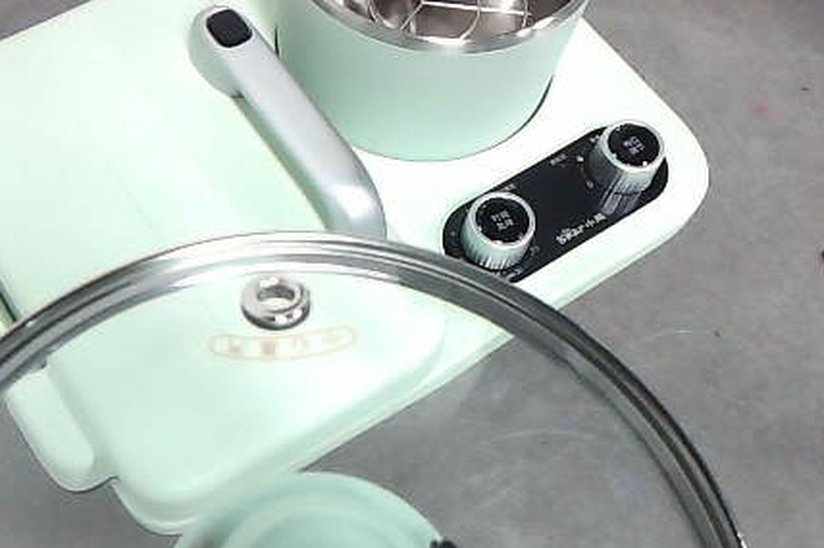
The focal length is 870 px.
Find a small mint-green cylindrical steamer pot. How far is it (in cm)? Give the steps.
Pixel: (418, 41)
Edge pixels: (278, 32), (570, 32)
Apparent size = 570 - 278 = 292 px
Physical size ~ 13.9 cm
Distance from the camera = focal length * physical size / apparent size = 870 * 13.9 / 292 = 41.4 cm
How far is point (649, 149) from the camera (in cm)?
44.5
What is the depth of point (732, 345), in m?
0.49
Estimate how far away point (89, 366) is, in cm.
37.2
